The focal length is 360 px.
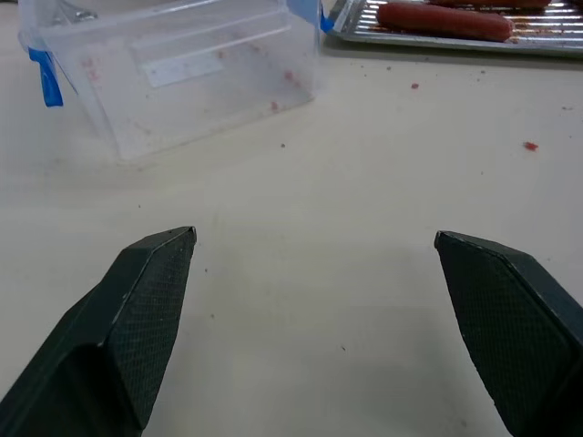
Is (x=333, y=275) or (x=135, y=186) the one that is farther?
(x=135, y=186)

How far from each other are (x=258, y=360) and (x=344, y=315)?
0.031 m

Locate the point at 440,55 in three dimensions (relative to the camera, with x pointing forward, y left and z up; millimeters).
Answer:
(255, -107, 117)

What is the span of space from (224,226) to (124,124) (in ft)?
0.268

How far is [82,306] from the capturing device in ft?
0.205

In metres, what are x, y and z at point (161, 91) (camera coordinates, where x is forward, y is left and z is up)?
(0.181, 0.066, 0.065)

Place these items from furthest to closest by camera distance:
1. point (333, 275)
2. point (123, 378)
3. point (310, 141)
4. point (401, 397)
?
point (310, 141)
point (333, 275)
point (401, 397)
point (123, 378)

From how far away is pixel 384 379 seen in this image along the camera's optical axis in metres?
0.101

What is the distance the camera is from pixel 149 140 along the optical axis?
19.1 centimetres

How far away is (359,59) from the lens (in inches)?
10.16

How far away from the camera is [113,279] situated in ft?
0.222

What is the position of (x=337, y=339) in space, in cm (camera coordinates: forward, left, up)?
(11.3, -1.5, -3.8)

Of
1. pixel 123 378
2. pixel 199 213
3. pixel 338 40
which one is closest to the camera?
pixel 123 378

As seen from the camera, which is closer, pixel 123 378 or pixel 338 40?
pixel 123 378

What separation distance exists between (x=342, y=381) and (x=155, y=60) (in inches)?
6.42

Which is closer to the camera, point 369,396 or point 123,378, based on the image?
point 123,378

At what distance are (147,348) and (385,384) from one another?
6.7 cm

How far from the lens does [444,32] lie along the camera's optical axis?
27.6 cm

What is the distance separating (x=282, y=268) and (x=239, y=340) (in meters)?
0.031

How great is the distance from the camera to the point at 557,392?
0.189 feet

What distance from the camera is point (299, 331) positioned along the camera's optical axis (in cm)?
11.5

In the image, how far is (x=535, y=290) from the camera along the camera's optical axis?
6.5 cm

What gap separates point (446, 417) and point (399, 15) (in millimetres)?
290
